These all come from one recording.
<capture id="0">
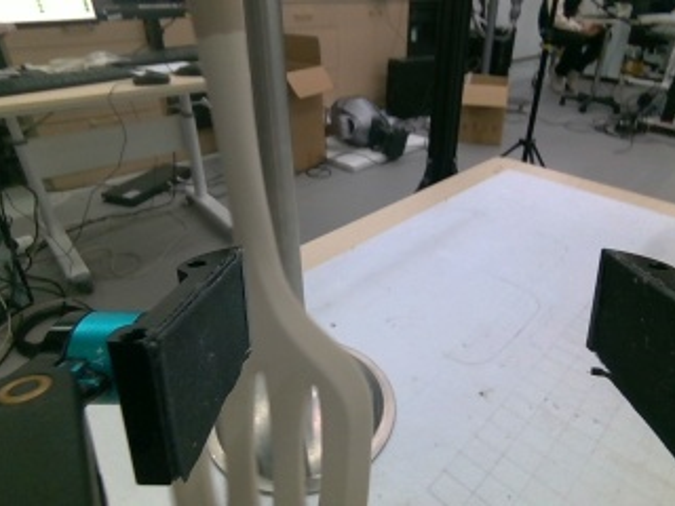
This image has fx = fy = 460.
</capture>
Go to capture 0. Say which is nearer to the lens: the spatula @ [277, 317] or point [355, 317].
The spatula @ [277, 317].
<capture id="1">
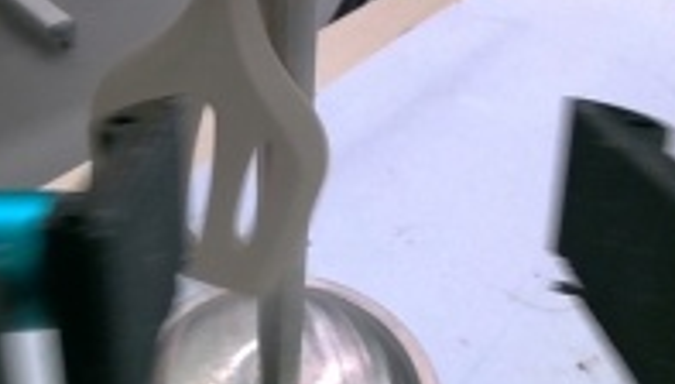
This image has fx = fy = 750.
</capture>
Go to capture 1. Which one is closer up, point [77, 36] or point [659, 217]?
Point [659, 217].
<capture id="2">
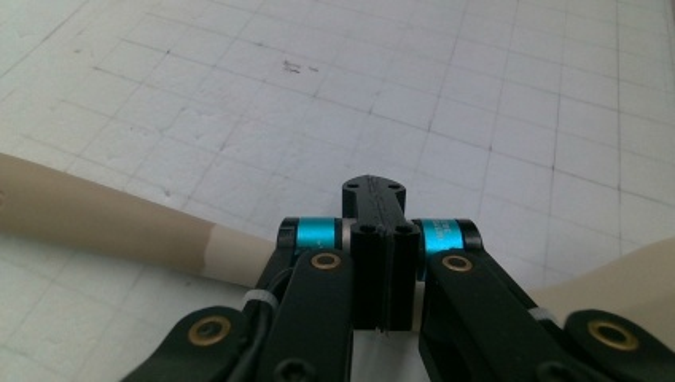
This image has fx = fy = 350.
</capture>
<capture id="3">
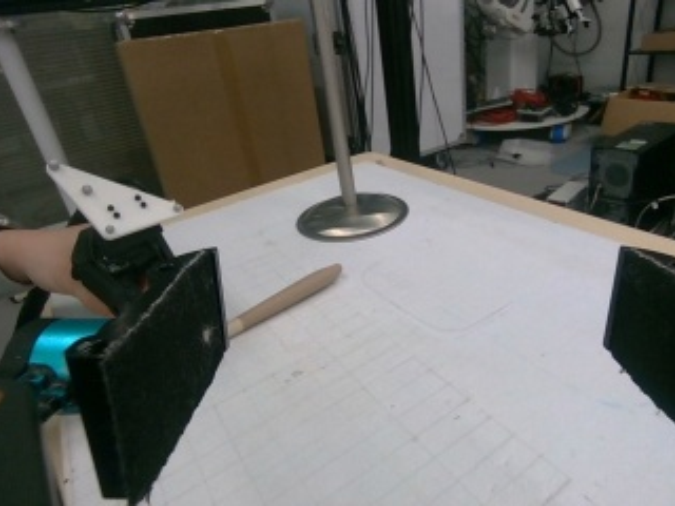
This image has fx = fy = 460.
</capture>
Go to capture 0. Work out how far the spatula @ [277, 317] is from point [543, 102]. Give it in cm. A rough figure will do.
446 cm.
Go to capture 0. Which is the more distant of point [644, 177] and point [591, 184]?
Point [644, 177].
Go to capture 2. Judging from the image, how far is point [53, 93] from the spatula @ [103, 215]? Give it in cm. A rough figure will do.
8 cm.
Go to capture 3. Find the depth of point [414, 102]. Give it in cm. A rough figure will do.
156 cm.
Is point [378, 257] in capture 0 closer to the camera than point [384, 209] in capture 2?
No.
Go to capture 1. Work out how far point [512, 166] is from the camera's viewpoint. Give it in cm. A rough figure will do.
49 cm.
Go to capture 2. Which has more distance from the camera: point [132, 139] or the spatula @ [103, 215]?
Point [132, 139].
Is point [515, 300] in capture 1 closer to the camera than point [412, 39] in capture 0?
Yes.
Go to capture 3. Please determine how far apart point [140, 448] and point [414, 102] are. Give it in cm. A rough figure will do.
162 cm.
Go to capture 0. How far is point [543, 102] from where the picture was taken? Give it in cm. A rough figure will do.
395 cm.
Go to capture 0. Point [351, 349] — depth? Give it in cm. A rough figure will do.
42 cm.
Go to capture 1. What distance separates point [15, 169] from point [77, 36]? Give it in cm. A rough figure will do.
52 cm.
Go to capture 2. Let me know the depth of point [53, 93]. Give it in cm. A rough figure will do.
14 cm.
